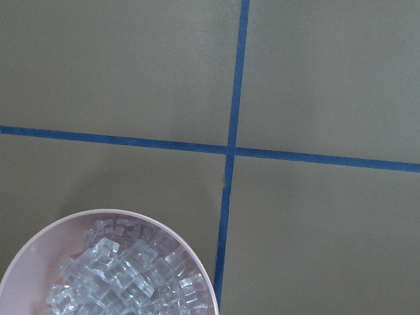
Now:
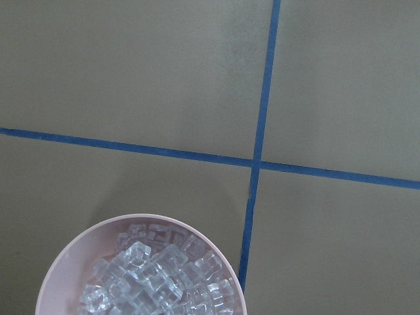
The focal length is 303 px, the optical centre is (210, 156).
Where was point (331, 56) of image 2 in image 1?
[307, 32]
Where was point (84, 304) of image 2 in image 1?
[51, 306]
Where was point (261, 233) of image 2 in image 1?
[238, 223]
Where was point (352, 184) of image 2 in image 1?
[332, 167]
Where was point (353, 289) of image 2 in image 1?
[335, 277]
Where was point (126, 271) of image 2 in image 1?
[92, 270]
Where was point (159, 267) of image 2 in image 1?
[128, 264]
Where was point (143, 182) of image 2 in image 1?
[112, 175]
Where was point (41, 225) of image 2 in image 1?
[6, 224]
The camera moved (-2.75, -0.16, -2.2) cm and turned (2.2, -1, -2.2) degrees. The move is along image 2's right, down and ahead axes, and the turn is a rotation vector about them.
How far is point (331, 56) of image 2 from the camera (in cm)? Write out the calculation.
In image 1: (307, 32)
Lens distortion: small
Corrected for the turn = (307, 32) rotated by (-2.2, 1, 2.2) degrees = (316, 49)
Disparity in x = 316 - 331 = -15 px
Pixels from centre = 316 - 210 = 106 px
Depth = (focal length * move right - pixels from centre * move ahead) / disparity = (303 * (-2.75) - 106 * (-2.2)) / (-15) = (-833.25 - (-233.2)) / (-15) = -600.05 / (-15) = 40.0 cm
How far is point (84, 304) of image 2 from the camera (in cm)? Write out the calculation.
In image 1: (51, 306)
Lens distortion: small
Corrected for the turn = (51, 306) rotated by (-2.2, 1, 2.2) degrees = (49, 313)
Disparity in x = 49 - 84 = -35 px
Pixels from centre = 49 - 210 = -161 px
Depth = (focal length * move right - pixels from centre * move ahead) / disparity = (303 * (-2.75) - (-161) * (-2.2)) / (-35) = (-833.25 - 354.2) / (-35) = -1187.45 / (-35) = 33.9 cm
